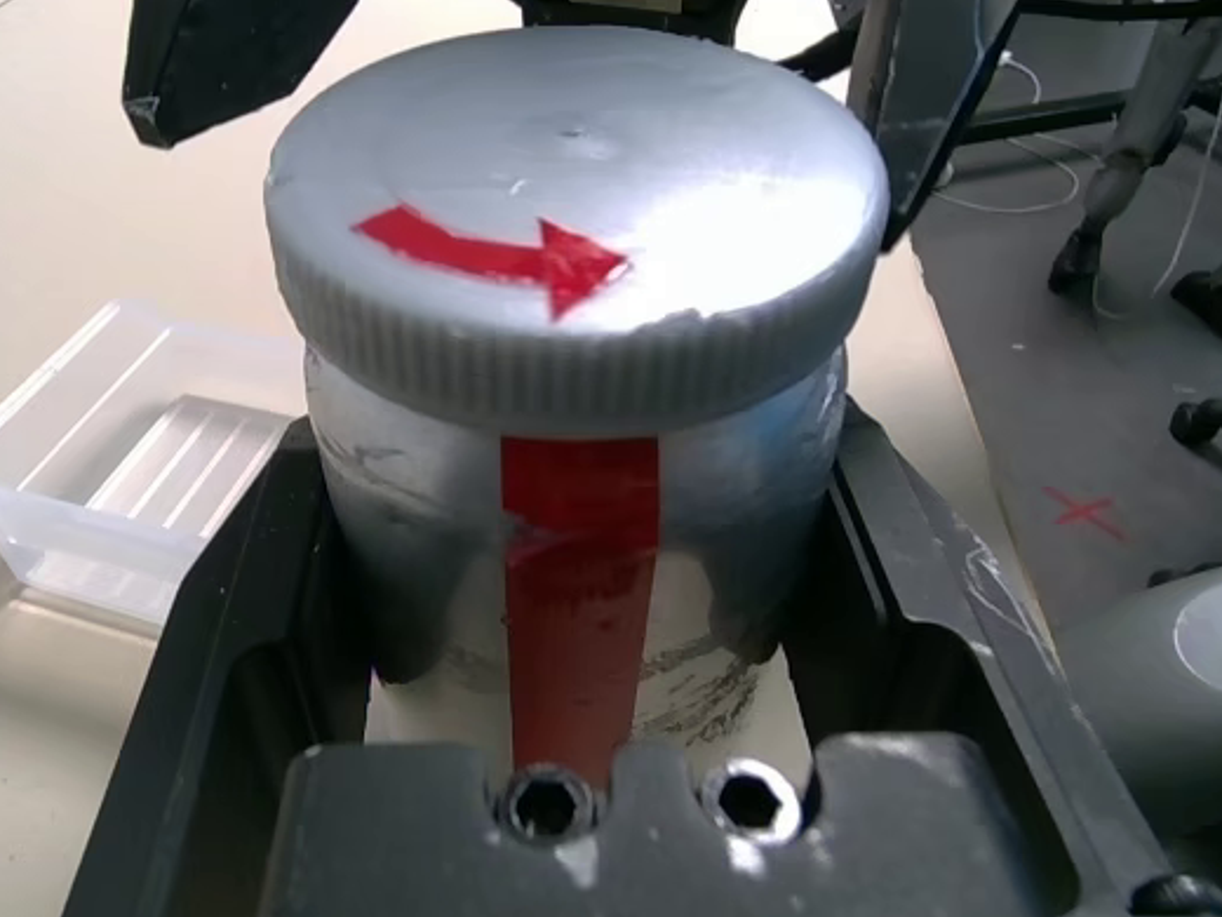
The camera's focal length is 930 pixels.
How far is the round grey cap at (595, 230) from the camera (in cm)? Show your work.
Actual size ≈ 5.1 cm
Edge pixels: (269, 230), (882, 230)
Size in the image = 882 − 269 = 613 px
Distance from the camera = focal length × actual size / size in the image = 930 × 5.1 / 613 = 7.7 cm
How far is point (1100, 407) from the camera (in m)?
1.432
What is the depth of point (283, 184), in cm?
8.1
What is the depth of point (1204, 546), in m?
1.224
